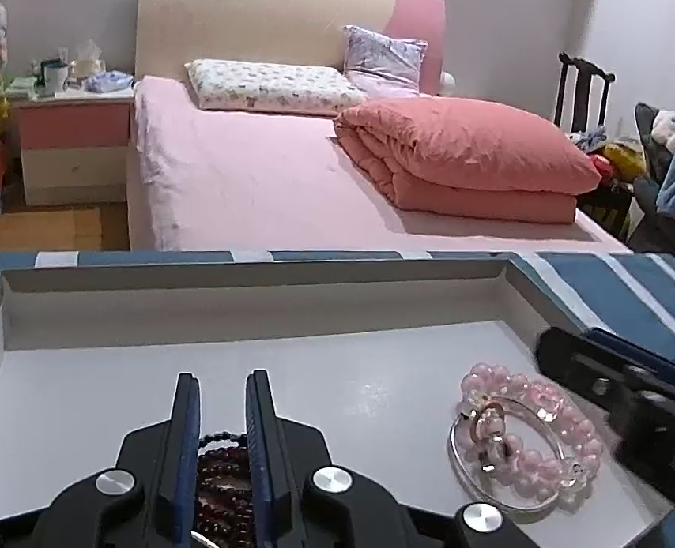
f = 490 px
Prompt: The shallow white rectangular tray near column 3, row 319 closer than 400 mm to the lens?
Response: yes

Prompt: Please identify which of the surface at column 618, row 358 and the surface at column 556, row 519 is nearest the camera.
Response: the surface at column 618, row 358

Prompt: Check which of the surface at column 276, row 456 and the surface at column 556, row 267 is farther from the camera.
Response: the surface at column 556, row 267

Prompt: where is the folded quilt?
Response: the folded quilt is on top of the bed.

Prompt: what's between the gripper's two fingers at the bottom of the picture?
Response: dark red beaded strands

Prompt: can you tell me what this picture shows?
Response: a black gripper is over a shallow white box with beaded jewelry in it, with a pink bed and a nightstand in the bedroom behind.

